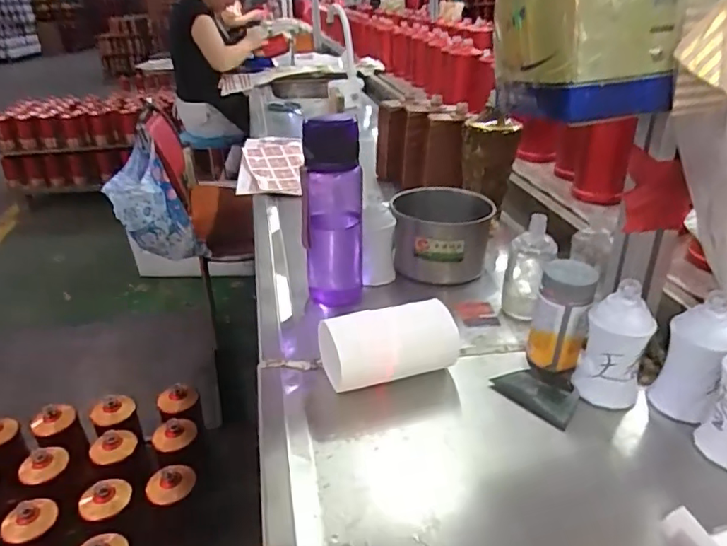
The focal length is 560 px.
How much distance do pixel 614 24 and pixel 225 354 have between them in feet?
5.98

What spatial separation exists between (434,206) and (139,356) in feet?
3.62

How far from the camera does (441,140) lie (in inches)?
39.96

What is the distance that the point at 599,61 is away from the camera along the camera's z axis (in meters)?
0.42

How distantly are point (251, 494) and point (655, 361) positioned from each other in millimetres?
835

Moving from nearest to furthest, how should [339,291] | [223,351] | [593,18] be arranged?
1. [593,18]
2. [339,291]
3. [223,351]

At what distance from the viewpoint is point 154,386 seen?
60.11 inches

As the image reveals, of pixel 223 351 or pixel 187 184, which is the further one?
pixel 223 351

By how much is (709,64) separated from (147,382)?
1475mm

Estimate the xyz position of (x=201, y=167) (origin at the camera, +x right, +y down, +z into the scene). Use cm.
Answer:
(-80.9, -52.1, 276.1)

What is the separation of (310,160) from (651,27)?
347 millimetres

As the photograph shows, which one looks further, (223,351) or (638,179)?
(223,351)

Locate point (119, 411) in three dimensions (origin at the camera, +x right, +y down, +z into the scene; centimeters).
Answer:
(-51.3, 29.0, 114.8)

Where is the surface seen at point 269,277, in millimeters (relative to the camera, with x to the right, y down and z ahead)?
(-273, 14, 1604)

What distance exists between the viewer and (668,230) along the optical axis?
1.877ft

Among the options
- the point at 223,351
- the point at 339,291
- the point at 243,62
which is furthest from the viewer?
the point at 243,62

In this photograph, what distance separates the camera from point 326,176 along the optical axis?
65.1cm

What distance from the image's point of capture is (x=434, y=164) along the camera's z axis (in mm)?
1070

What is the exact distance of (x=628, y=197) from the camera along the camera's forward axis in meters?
0.56

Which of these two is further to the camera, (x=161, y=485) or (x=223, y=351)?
(x=223, y=351)

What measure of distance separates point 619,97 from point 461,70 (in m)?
1.22

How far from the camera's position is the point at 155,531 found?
104.4cm

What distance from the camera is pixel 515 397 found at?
1.844ft
